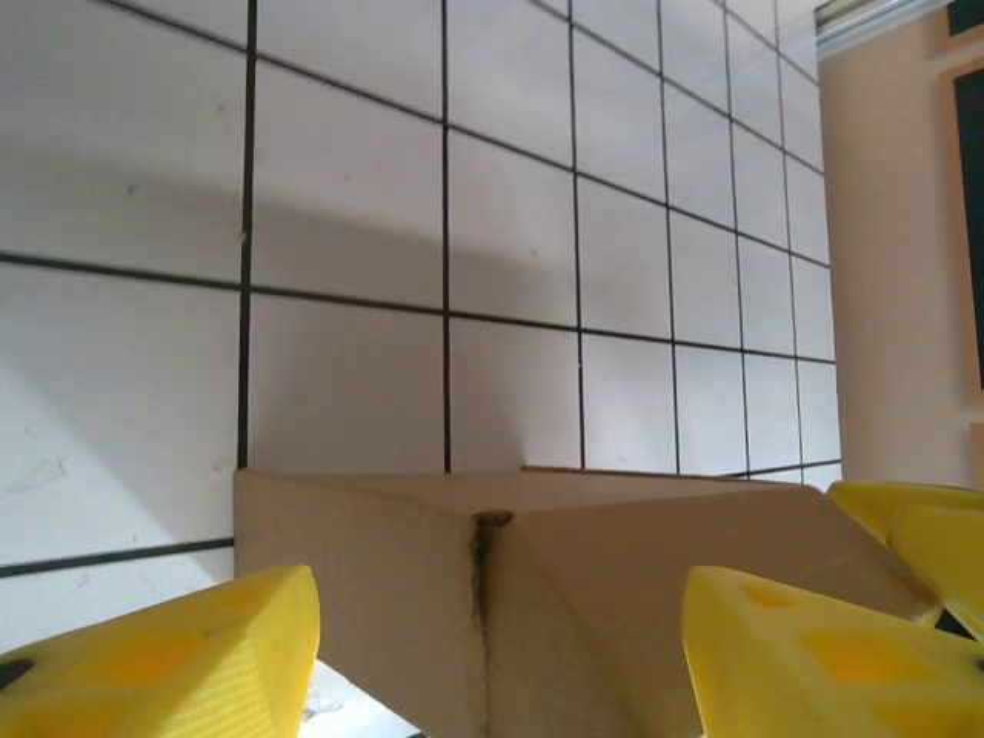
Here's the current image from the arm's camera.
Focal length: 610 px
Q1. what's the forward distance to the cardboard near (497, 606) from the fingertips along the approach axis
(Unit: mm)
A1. Close to 24 mm.

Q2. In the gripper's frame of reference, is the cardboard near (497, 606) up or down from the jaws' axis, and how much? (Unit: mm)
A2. Go 29 mm down.

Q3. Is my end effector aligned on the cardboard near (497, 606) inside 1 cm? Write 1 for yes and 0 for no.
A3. 0

